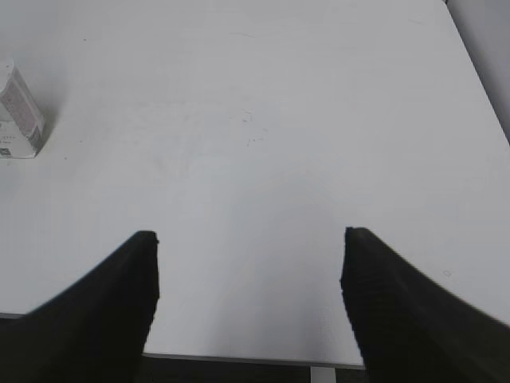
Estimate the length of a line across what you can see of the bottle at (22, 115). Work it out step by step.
Real size ≈ 8.9 cm
Endpoints: (22, 76), (22, 158)
Apparent size = 158 - 76 = 82 px
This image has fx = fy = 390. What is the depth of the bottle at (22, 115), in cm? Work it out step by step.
Depth = focal length × real size / apparent size = 390 × 8.9 / 82 = 42.3 cm
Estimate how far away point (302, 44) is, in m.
0.584
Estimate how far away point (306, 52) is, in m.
0.573
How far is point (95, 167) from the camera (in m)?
0.433
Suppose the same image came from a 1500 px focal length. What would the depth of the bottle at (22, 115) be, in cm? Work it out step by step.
Depth = focal length × real size / apparent size = 1500 × 8.9 / 82 = 162.8 cm
